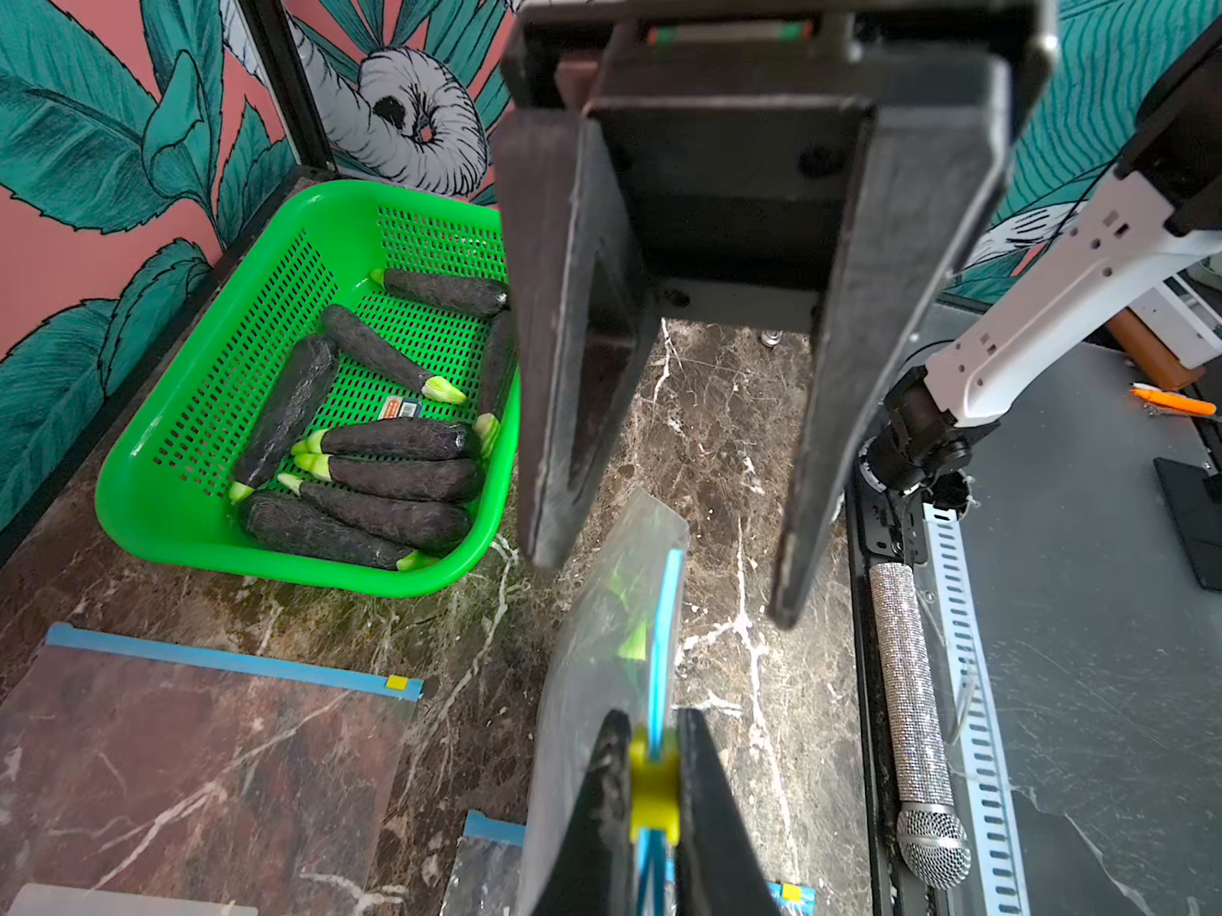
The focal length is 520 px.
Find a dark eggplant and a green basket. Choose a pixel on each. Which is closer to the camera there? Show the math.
Dark eggplant: pixel (307, 377), depth ≈ 48.2 cm
Green basket: pixel (352, 227), depth ≈ 54.7 cm
Compare the depths: 48.2 < 54.7
Closer: dark eggplant
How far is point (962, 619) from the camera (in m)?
0.522
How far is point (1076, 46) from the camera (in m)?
0.521
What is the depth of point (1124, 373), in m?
0.759
